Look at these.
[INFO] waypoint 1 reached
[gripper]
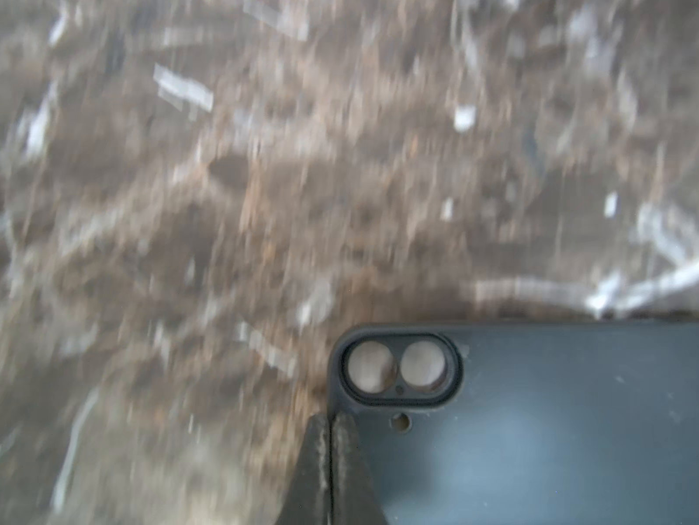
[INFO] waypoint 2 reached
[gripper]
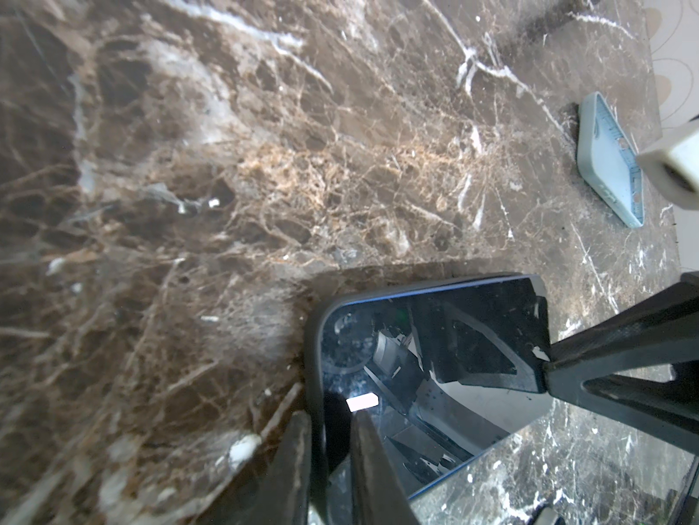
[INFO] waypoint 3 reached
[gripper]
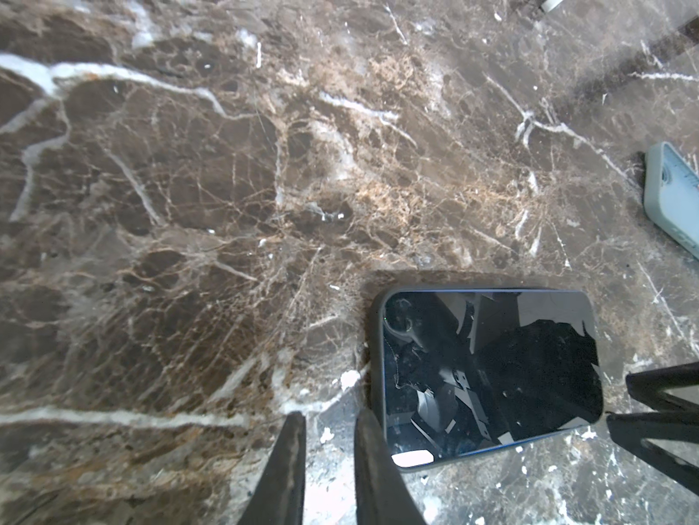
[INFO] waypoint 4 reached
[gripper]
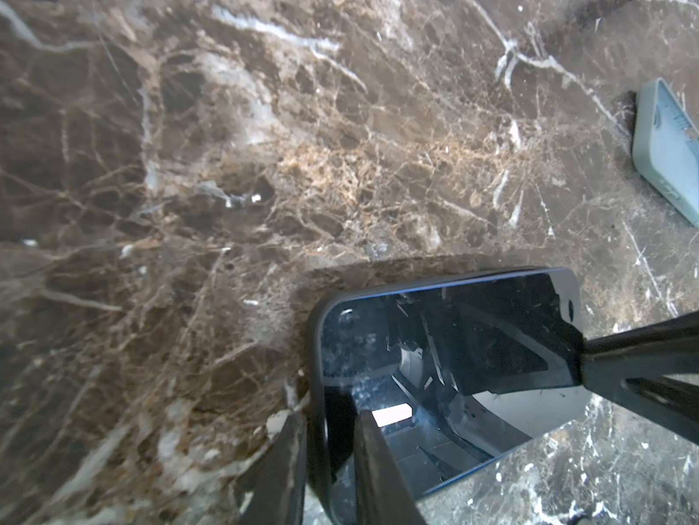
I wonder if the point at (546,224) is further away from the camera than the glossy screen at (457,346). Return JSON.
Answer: {"answer": true}
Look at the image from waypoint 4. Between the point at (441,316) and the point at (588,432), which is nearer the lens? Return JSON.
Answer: {"answer": "point at (441,316)"}
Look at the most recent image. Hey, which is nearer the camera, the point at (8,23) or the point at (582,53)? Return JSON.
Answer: {"answer": "point at (8,23)"}
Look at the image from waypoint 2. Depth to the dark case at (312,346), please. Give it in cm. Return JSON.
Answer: {"answer_cm": 9.5}
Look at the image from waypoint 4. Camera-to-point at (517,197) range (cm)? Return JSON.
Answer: {"answer_cm": 17.0}
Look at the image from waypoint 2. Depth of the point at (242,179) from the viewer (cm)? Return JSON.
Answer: {"answer_cm": 9.3}
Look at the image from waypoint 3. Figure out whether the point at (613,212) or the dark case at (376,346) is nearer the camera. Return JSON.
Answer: {"answer": "dark case at (376,346)"}
